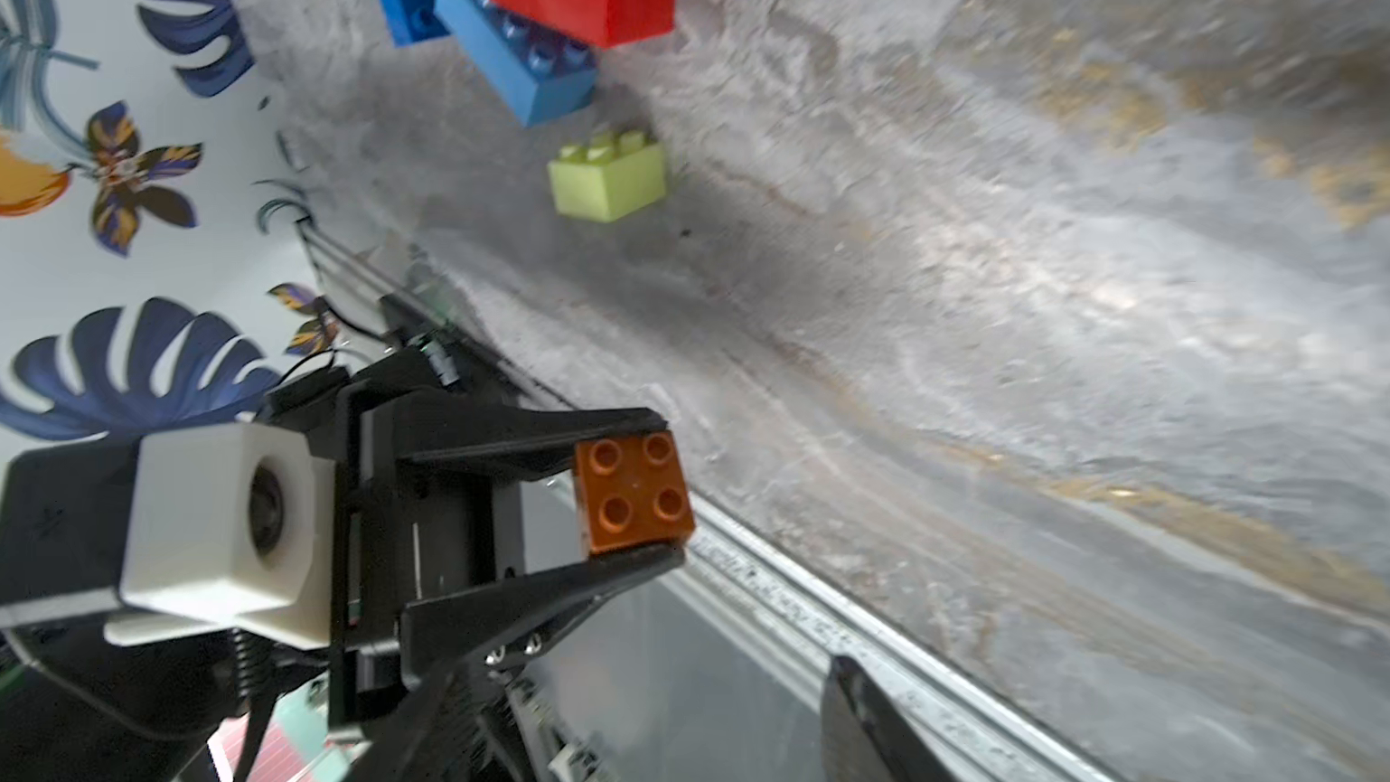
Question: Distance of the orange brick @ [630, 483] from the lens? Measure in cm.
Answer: around 18cm

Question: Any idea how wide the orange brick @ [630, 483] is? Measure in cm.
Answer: around 3cm

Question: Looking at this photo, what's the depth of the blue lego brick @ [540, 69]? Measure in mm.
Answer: around 219mm

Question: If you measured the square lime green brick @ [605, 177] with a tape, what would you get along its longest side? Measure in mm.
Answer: around 44mm

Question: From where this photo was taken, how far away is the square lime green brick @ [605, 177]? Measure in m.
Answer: around 0.22m

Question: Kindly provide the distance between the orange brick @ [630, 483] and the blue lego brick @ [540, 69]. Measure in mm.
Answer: around 141mm

